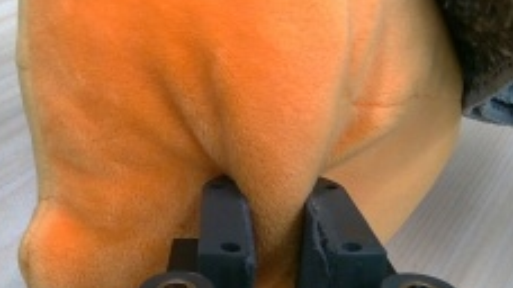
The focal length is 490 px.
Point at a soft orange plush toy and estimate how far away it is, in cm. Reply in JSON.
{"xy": [235, 50], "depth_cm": 9.7}
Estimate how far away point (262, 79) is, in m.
0.098
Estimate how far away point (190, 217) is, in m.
0.103
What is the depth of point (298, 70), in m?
0.097
